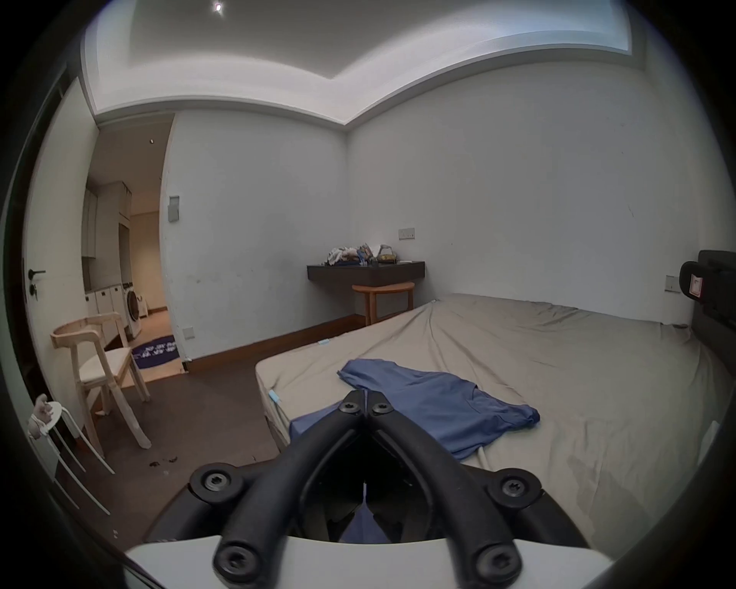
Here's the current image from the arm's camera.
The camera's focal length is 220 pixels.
The surface at [314, 378] is at a depth of sixty-one centimetres.
The surface at [198, 296] lies at a distance from the surface at [408, 320] of about one hundred sixty-four centimetres.
In this image, the depth of the surface at [196, 226] is roughly one hundred thirty-six centimetres.
The surface at [408, 320] appears at a camera distance of one hundred eight centimetres.
